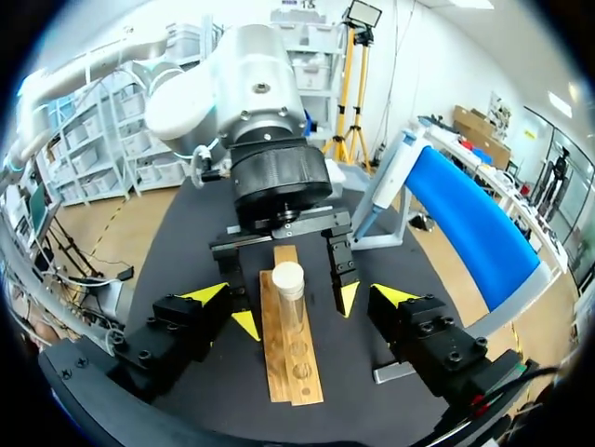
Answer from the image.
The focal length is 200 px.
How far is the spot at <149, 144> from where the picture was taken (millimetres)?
1573
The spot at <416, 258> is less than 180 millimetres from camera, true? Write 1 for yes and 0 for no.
0
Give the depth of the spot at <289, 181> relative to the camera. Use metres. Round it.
0.10
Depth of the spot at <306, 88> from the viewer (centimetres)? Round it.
140
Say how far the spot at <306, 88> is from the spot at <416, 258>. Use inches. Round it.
62
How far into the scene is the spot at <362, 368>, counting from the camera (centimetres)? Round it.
23
